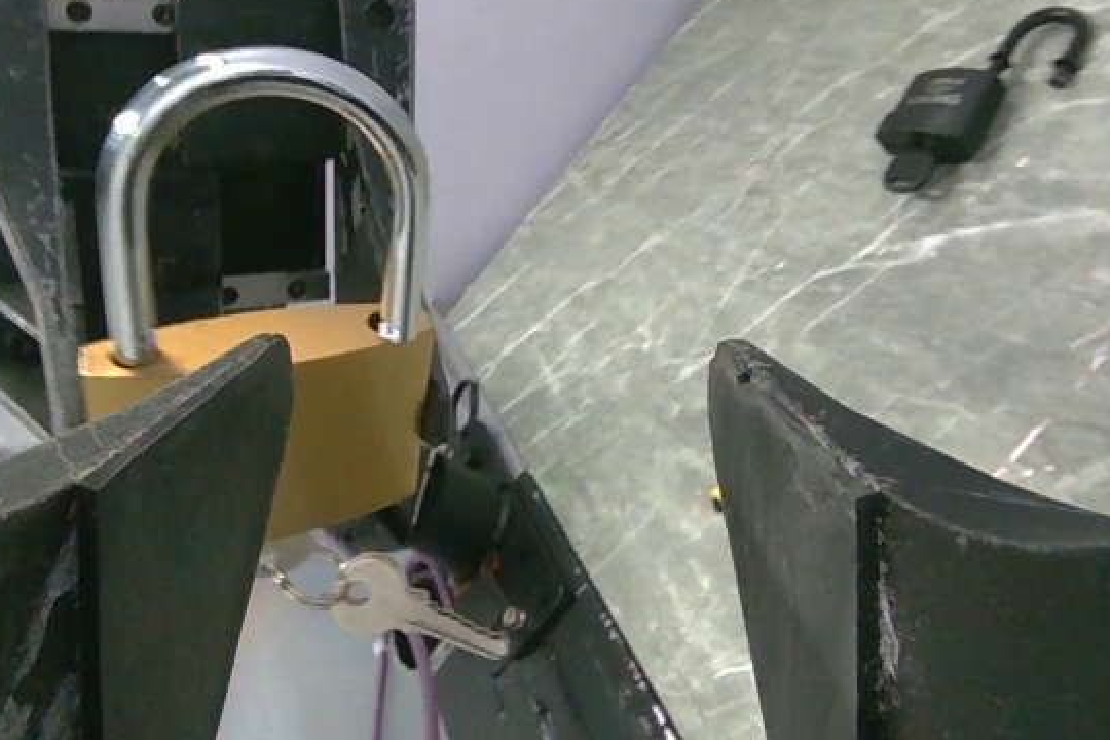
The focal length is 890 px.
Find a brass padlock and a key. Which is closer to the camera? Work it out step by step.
Brass padlock: pixel (358, 346), depth ≈ 17.7 cm
Key: pixel (383, 607), depth ≈ 21.0 cm
Comparison: 17.7 < 21.0
Closer: brass padlock
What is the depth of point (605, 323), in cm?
64.2
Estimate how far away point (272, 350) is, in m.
0.138
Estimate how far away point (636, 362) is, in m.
0.592
